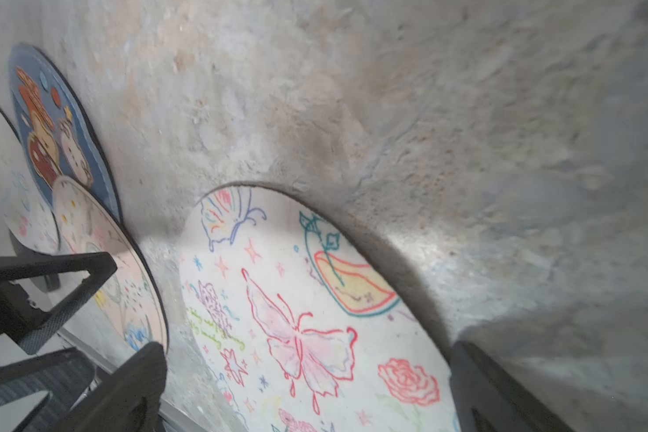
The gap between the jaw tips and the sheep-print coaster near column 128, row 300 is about 246 mm.
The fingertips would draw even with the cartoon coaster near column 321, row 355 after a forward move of 26 mm.
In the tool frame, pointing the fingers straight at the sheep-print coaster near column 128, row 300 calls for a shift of 167 mm left and 123 mm down.
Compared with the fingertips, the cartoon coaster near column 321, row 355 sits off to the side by 5 mm right.
